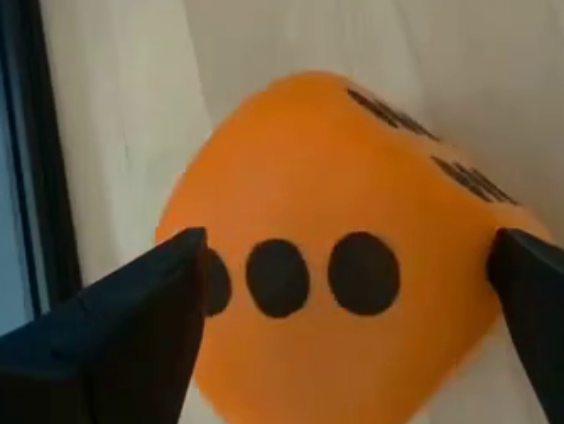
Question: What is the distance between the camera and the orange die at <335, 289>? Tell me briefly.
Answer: Approximately 11.5 centimeters.

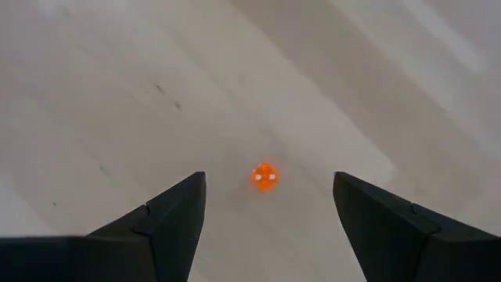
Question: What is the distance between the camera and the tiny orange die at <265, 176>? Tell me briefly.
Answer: Approximately 16.7 centimeters.

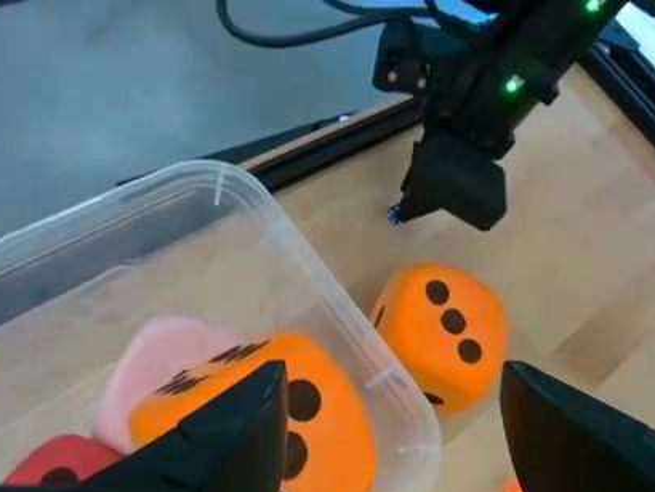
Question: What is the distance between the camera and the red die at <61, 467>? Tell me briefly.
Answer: Approximately 24.5 centimeters.

